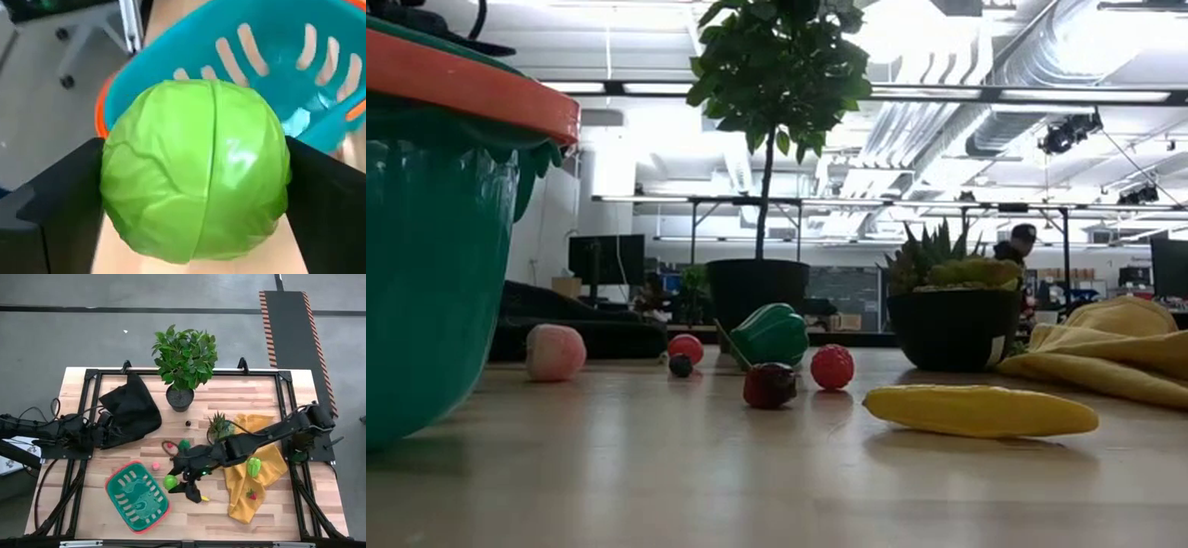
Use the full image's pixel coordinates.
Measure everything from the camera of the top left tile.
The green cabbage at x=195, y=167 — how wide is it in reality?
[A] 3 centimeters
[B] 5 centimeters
B
